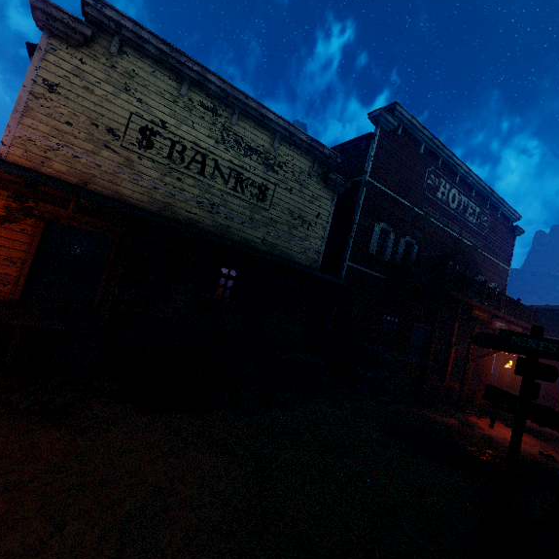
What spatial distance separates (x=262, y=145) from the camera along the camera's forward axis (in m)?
10.9

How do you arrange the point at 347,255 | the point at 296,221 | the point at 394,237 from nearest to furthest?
1. the point at 296,221
2. the point at 347,255
3. the point at 394,237

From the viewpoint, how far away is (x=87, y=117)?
323 inches

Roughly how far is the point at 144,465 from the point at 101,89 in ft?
29.6

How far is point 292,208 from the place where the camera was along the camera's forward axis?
11.8m

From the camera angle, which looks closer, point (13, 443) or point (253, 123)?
point (13, 443)

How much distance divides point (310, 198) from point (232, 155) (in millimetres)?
3495

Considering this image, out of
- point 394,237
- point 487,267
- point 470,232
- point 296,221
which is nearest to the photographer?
point 296,221

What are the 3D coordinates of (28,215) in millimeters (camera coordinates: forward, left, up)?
(7792, 6134, 1590)

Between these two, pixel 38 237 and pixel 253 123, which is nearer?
pixel 38 237

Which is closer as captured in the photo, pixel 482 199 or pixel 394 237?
pixel 394 237

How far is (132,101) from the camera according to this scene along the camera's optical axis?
868cm

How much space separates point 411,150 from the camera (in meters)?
15.4

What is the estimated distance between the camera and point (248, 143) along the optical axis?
1059 centimetres

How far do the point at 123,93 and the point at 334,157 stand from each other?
750 centimetres

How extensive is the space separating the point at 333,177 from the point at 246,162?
147 inches

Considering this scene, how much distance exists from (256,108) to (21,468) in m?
10.5

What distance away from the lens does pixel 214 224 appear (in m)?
10.3

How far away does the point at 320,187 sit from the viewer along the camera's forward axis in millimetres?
12395

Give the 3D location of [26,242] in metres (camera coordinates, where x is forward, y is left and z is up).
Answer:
(7.83, 6.19, 0.92)

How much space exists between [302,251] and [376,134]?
6.80m

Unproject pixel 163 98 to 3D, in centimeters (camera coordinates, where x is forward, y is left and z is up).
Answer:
(910, 340, 535)

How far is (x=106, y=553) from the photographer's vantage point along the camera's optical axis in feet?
10.3
